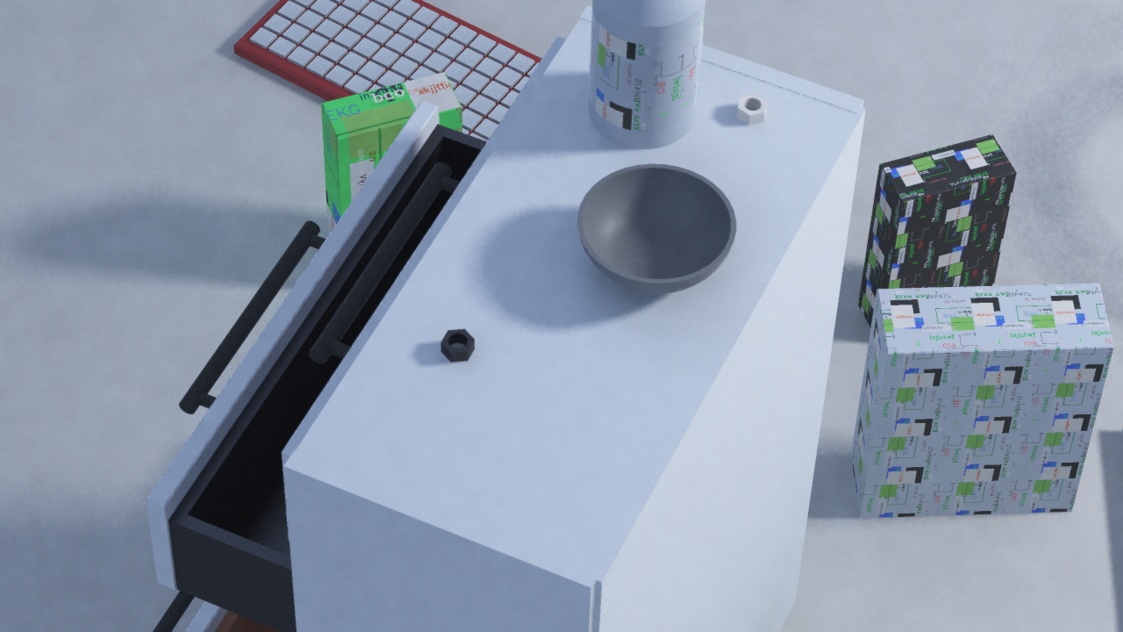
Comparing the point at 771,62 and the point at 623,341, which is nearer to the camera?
the point at 623,341

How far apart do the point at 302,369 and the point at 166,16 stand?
0.765 meters

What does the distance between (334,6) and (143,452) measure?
46.7 cm

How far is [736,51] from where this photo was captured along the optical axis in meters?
2.528

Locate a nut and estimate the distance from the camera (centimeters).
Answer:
(754, 104), 178.7 centimeters

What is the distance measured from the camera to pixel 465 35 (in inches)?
98.75

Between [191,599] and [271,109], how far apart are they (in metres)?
0.520

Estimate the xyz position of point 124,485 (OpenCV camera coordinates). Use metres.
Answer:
(-0.319, 0.124, 2.229)

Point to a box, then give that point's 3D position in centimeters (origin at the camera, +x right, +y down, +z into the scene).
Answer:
(979,398), at (29.0, 5.8, 212.3)

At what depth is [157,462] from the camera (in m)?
2.244

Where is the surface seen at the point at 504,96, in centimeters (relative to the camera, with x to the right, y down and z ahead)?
(-4.6, -17.7, 246.9)

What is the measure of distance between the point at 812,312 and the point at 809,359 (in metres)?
0.052

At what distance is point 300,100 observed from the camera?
8.139 feet

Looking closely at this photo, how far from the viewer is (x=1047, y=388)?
2.118m

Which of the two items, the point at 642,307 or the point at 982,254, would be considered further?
the point at 982,254

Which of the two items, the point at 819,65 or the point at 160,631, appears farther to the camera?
the point at 819,65

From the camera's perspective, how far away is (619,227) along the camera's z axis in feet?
5.643

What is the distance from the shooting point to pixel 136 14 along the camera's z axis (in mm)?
2539

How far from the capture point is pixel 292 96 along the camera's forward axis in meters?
2.483
